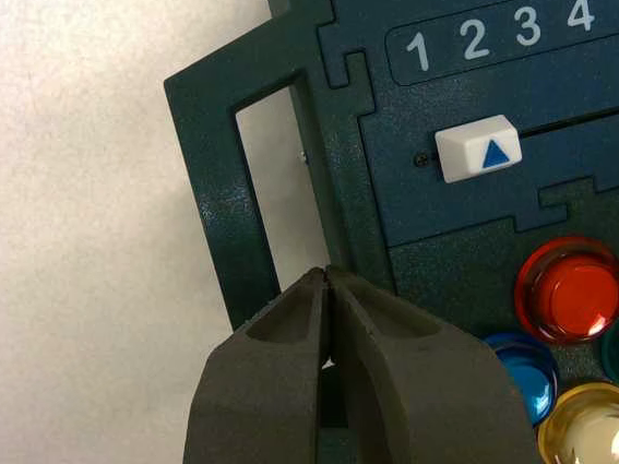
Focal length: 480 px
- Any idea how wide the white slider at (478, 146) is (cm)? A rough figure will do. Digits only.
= 2
